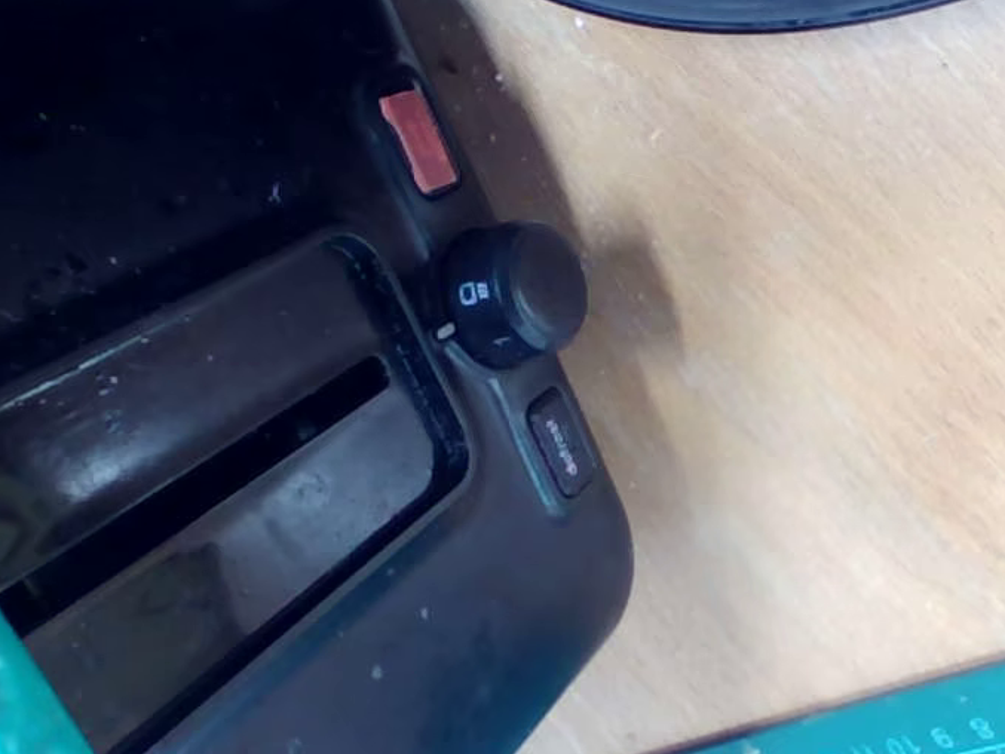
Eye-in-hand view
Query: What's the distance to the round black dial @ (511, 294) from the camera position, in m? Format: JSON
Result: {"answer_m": 0.282}
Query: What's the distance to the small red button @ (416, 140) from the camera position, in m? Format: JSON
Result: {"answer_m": 0.294}
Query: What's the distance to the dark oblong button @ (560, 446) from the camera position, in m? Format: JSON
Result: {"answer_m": 0.315}
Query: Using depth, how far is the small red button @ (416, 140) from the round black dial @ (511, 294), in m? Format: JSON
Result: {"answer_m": 0.052}
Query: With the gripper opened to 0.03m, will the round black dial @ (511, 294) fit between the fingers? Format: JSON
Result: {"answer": false}
